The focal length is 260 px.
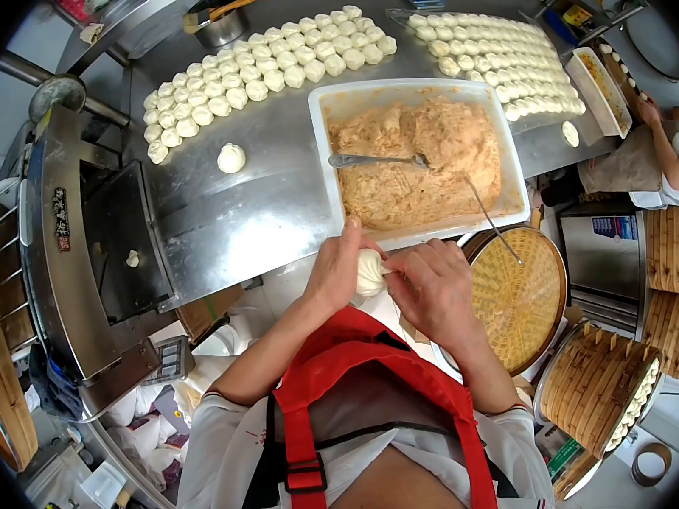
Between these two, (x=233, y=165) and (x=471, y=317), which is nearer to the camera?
(x=471, y=317)

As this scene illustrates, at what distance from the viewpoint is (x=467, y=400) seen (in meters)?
0.24

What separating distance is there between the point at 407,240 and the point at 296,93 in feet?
1.27

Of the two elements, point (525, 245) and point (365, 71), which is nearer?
point (365, 71)

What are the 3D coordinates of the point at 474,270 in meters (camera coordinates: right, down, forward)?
(0.380, 0.044, 0.660)

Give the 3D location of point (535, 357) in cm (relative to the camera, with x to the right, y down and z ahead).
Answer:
(70.6, 37.4, 68.7)

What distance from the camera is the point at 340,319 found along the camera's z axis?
68.4 centimetres

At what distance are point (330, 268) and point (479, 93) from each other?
17.58 inches

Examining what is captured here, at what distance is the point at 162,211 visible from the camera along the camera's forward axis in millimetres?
467

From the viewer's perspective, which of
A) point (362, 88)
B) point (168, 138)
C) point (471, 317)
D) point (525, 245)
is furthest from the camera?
point (525, 245)

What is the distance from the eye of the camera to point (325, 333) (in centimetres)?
60.1

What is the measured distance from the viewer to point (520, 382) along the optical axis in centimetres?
104.4

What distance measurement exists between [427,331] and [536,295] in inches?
28.95

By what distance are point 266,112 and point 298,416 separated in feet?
1.74

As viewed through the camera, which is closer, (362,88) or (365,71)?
(362,88)

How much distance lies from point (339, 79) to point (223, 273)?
0.48 meters

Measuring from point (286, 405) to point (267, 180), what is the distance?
1.279 feet

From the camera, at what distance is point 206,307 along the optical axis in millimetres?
675

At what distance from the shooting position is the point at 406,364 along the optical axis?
255 mm

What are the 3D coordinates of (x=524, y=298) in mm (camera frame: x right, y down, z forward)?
(596, 143, 677)

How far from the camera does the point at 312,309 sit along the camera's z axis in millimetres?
274

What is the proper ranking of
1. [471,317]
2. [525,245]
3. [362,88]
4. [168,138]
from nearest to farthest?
[471,317], [362,88], [168,138], [525,245]

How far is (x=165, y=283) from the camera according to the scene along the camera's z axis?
0.47m
